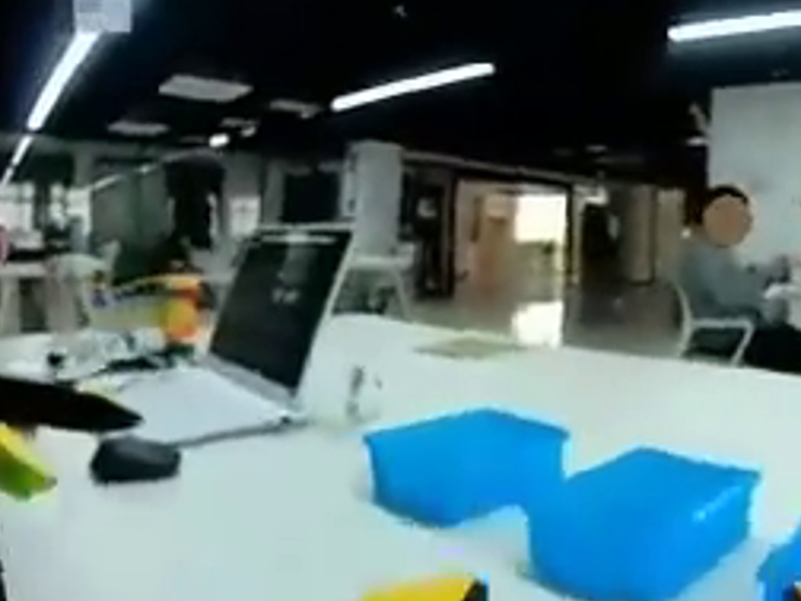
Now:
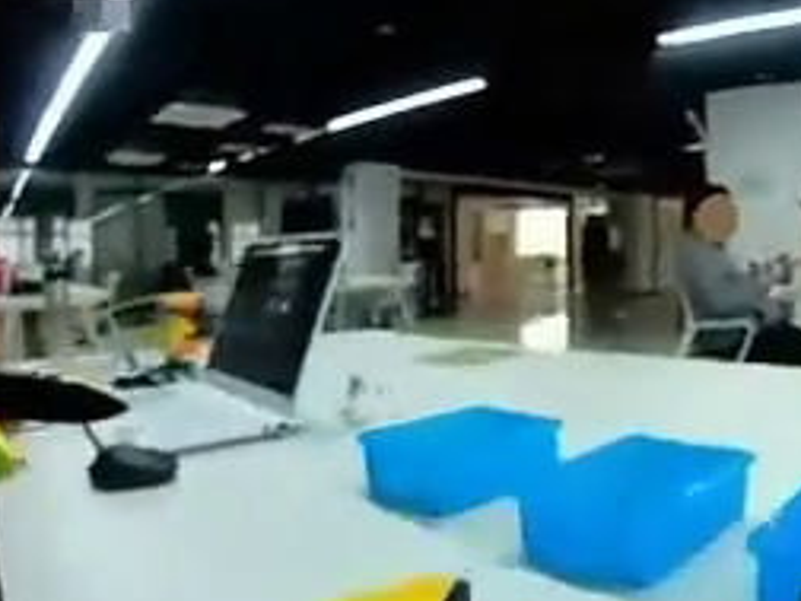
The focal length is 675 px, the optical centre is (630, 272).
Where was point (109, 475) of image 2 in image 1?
[112, 468]
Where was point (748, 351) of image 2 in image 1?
[744, 351]
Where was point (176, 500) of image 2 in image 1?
[180, 495]
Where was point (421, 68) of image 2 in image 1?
[430, 50]
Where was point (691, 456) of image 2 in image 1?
[697, 474]
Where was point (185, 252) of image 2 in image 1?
[183, 223]
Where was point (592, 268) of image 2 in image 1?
[590, 256]
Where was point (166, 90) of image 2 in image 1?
[172, 62]
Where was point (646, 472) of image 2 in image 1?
[653, 488]
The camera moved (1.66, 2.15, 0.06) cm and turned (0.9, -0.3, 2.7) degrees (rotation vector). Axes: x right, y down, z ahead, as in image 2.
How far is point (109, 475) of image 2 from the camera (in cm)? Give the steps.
In image 1: (112, 468)
Lens distortion: too large to triangulate
Depth by eye ≈ 46.4 cm
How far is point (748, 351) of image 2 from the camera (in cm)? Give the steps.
In image 1: (744, 351)
Lens distortion: small
With the camera's turn undone = (744, 351) rotated by (-0.9, 0.3, -2.7) degrees = (752, 356)
Parallax in y = 356 − 351 = 5 px, too small to triangulate
Depth by eye ≈ 288.1 cm
